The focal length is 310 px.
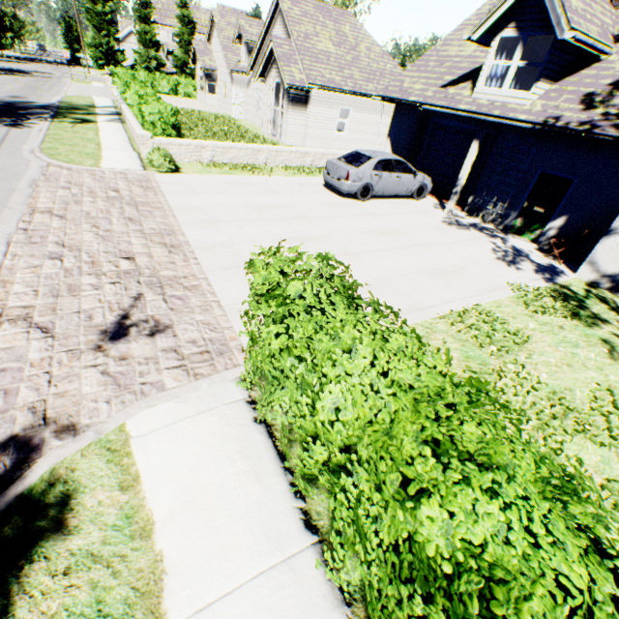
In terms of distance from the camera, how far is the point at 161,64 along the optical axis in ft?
155

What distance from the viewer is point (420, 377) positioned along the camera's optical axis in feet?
7.77

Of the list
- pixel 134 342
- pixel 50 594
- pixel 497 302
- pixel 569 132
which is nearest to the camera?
pixel 50 594

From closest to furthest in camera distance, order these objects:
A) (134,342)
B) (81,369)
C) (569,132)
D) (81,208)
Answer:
(81,369), (134,342), (81,208), (569,132)

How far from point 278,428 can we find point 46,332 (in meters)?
3.56

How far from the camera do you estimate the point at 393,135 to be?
1485 cm

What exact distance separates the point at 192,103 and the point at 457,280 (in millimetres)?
36412

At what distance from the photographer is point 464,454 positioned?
194 cm

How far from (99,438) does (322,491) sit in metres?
2.35

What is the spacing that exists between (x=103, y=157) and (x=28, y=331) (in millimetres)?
10079

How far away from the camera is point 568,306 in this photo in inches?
290

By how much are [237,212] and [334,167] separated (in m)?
4.74

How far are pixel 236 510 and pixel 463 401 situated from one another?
2.28 metres

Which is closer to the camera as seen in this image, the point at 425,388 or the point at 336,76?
the point at 425,388

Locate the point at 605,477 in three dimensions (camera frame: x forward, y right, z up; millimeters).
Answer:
(3793, 3633, -2057)

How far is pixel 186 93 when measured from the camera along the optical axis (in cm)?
3703

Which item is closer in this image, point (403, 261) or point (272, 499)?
point (272, 499)

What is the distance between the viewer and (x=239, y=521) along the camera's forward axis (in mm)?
2795

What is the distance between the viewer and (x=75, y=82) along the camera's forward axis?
31672 mm

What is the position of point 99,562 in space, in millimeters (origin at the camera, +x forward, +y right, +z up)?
(2436, -1655, -1990)

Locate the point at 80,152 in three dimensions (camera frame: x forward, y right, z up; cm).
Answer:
(1158, -856, 588)

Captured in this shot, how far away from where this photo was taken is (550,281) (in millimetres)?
8453
